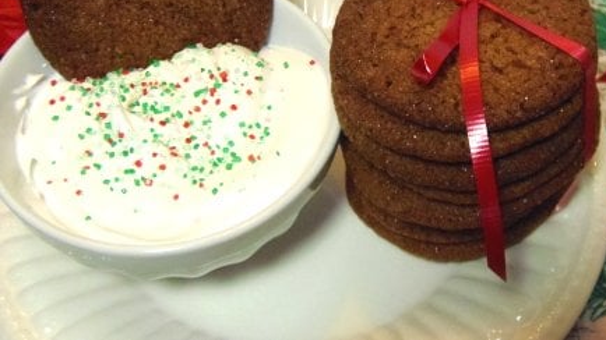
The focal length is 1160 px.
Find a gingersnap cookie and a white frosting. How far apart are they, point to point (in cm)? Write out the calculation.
Gingersnap cookie: at (504, 46), depth ≈ 33.1 cm
White frosting: at (173, 142), depth ≈ 34.9 cm
Offset across the image ≈ 10.2 cm
Depth offset = 34.9 - 33.1 = 1.8 cm
Total distance = √(offset across the image² + depth offset²) = √(10.2² + 1.8²) = 10.4 cm
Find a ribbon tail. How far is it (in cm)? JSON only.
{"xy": [479, 141], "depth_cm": 31.5}
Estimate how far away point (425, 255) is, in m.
0.36
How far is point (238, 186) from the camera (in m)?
0.34
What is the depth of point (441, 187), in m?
0.33
